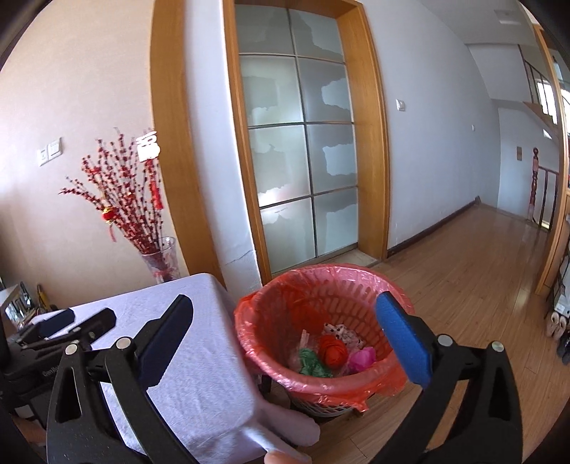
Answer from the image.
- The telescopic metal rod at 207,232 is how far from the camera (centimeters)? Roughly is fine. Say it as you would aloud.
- not in view
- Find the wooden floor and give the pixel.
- 463,271
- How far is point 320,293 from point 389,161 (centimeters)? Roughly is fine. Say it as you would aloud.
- one hundred twenty-seven centimetres
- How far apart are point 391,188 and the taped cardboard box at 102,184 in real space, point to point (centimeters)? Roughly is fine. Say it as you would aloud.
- taped cardboard box not found
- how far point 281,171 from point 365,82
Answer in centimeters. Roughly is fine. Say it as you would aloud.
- ninety centimetres
